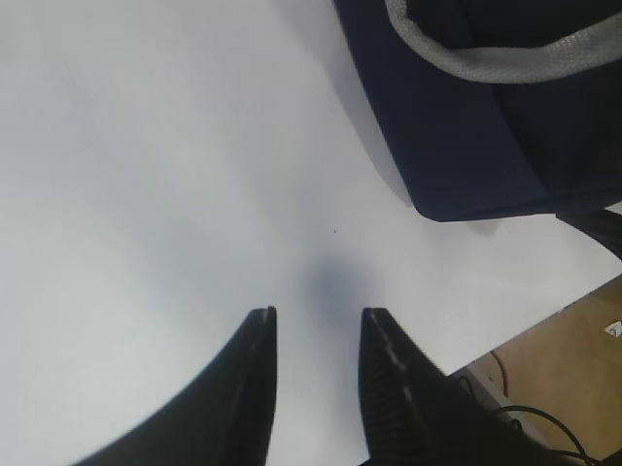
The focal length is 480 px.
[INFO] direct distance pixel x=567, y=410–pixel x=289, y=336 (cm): 117.5
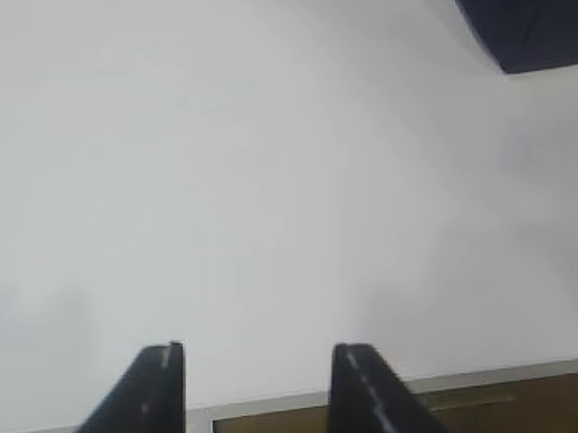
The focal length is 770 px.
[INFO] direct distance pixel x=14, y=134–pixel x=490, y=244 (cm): 25.3
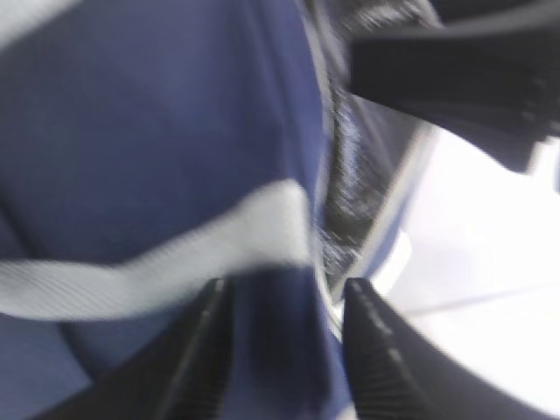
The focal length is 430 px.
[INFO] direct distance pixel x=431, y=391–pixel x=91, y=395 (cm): 5.2
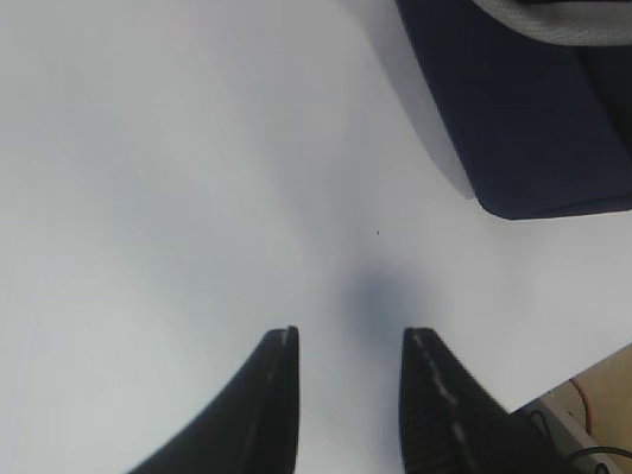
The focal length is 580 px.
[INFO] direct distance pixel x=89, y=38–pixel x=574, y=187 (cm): 22.4
